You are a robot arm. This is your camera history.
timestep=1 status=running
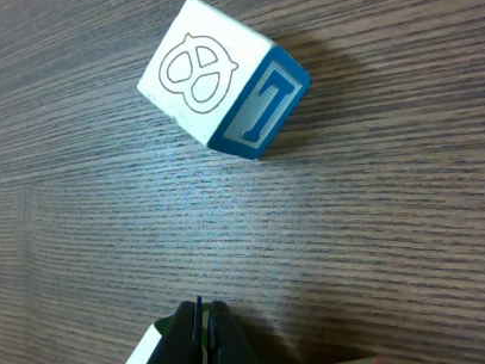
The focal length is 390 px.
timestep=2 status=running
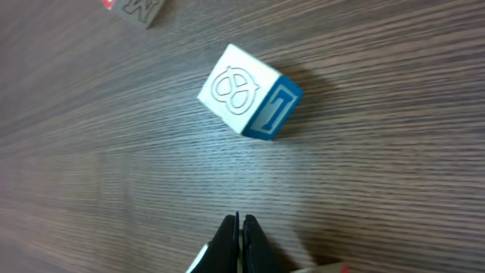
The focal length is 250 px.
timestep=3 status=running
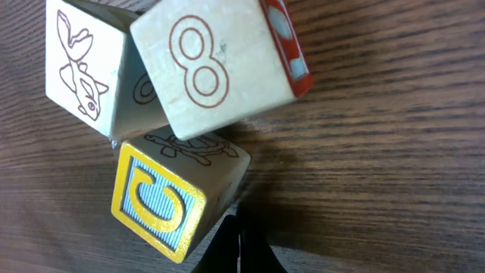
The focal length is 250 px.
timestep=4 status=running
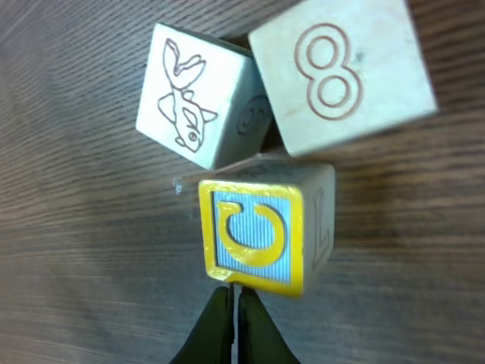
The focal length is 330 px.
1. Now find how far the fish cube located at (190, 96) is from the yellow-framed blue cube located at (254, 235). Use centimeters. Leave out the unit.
3.9
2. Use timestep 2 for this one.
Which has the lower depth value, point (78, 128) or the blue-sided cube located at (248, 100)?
blue-sided cube located at (248, 100)
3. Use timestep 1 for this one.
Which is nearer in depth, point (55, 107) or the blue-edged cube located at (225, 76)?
blue-edged cube located at (225, 76)
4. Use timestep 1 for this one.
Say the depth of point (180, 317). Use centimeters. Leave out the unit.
8.1
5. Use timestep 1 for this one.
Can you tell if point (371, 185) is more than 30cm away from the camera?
no
